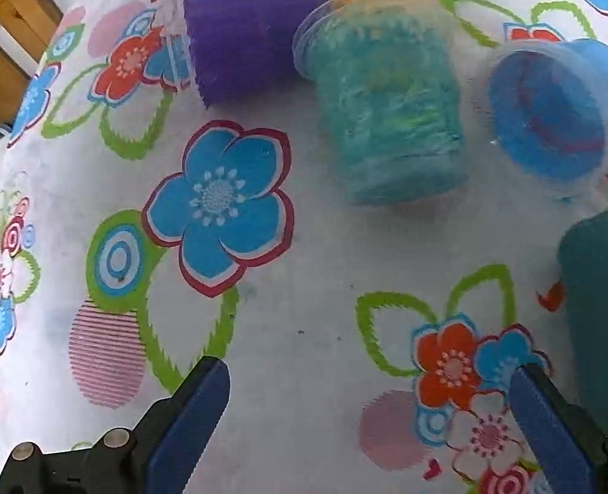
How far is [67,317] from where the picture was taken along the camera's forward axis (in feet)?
0.620

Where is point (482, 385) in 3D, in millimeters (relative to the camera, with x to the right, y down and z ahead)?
(80, 64, 148)

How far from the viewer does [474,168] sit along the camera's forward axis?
0.176 meters

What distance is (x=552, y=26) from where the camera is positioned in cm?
19.7

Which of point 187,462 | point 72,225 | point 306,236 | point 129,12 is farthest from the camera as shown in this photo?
point 129,12

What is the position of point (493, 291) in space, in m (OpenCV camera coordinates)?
(0.088, 0.021, 0.158)

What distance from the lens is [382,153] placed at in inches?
5.23

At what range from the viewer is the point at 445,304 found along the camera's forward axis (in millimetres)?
161

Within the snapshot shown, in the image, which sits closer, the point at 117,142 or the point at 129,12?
the point at 117,142

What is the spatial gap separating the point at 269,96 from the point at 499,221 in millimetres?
145

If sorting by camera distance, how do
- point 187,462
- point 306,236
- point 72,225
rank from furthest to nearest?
1. point 72,225
2. point 306,236
3. point 187,462

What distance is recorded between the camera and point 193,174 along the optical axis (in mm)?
199

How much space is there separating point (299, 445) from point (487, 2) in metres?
0.309

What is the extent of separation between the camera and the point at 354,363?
16.0 cm

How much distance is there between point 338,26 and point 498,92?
0.090 metres

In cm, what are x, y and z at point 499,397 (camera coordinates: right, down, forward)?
(8.8, 7.0, 14.5)

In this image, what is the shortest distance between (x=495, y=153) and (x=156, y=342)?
20.3 centimetres

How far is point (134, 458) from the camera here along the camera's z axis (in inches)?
2.71

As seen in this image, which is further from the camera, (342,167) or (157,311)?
(157,311)

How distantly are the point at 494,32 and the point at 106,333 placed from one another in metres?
0.304

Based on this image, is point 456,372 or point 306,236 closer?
point 456,372

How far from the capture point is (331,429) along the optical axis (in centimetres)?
15.4

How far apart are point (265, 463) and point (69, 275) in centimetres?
15.6
